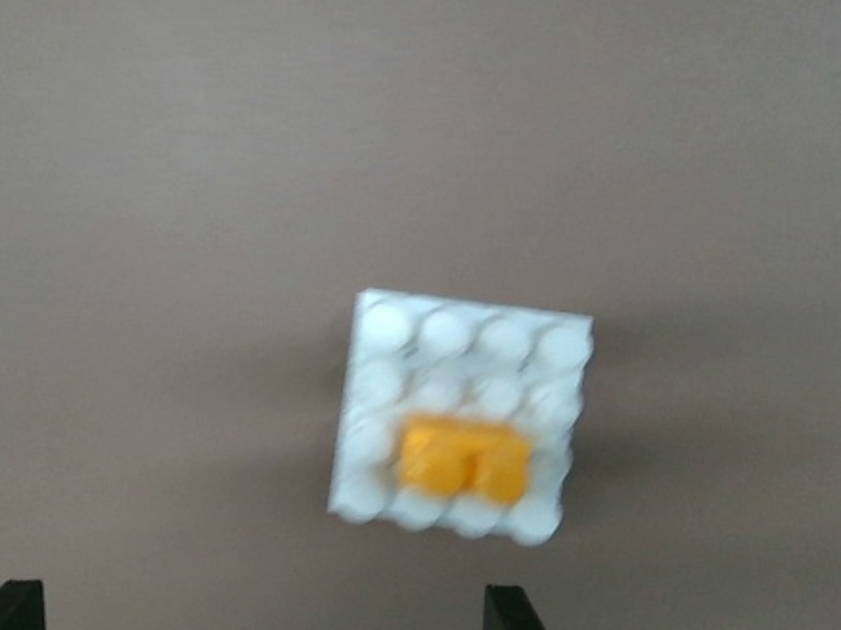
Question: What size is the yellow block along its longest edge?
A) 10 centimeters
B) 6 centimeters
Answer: B) 6 centimeters

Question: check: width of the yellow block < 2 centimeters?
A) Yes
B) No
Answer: B) No

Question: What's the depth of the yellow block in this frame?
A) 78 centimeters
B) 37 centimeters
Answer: B) 37 centimeters

